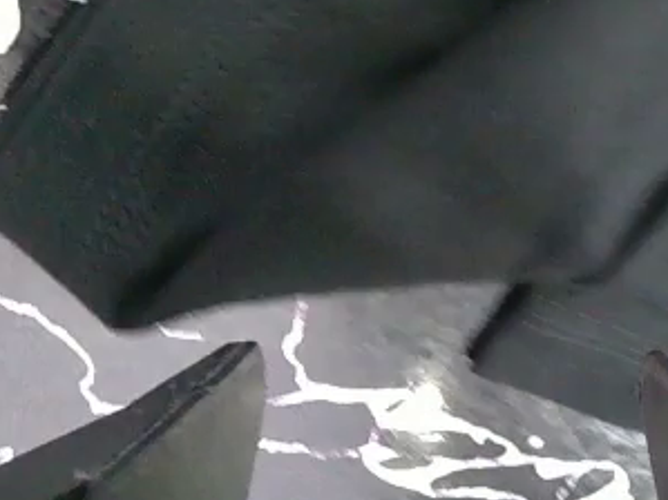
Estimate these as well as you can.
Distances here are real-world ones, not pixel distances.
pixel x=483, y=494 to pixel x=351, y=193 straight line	10.1 centimetres.
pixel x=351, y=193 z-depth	14.5 centimetres.
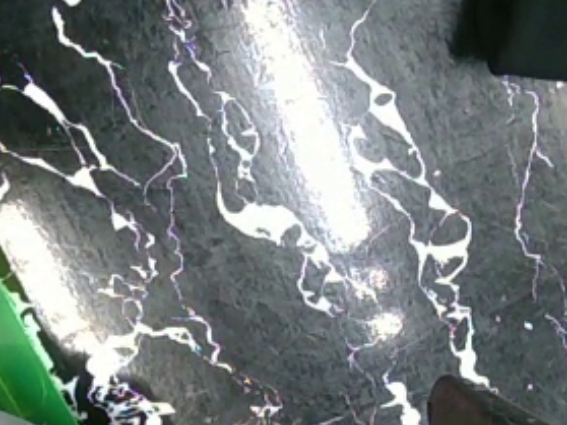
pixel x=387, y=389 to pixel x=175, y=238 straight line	11.5 centimetres.
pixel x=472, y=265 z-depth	33.6 centimetres.
